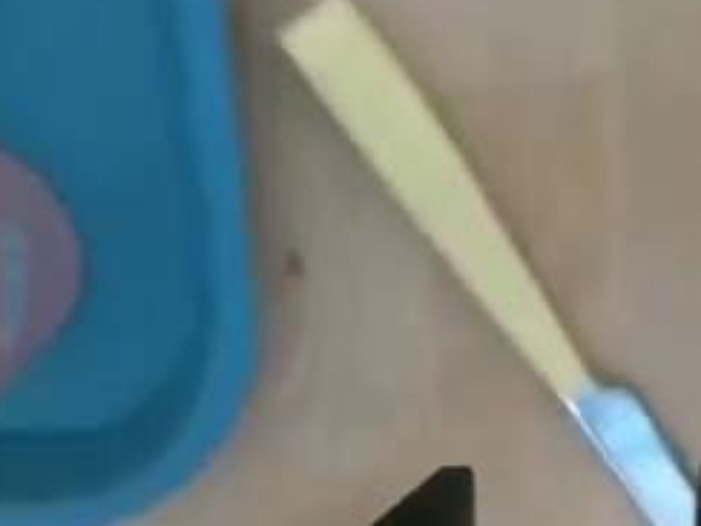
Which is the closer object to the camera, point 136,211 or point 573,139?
point 573,139

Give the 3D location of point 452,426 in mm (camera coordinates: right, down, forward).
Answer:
(28, 44, 247)

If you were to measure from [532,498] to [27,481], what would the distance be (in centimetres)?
13.7

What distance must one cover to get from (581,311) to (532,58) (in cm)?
6.4

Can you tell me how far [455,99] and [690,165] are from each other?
0.059 m

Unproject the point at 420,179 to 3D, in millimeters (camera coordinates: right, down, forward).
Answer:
(18, -20, 230)

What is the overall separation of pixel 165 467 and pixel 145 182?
7.2 centimetres

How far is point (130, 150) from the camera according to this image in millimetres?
243

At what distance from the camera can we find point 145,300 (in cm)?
25.2

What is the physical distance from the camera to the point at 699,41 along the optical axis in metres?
0.210

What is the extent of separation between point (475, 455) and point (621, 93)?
0.337 feet

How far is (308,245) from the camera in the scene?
242 mm

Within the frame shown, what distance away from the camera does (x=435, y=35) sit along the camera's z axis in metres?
0.222

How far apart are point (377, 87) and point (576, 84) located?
0.047m

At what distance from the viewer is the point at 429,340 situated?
24.2 cm

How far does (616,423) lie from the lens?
23.5 cm

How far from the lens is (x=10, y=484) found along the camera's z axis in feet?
0.858

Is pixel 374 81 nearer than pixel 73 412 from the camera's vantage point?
Yes

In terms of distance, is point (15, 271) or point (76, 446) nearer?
point (15, 271)

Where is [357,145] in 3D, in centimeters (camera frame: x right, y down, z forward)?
(0.3, -2.8, 23.0)

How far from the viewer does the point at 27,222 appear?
229 mm
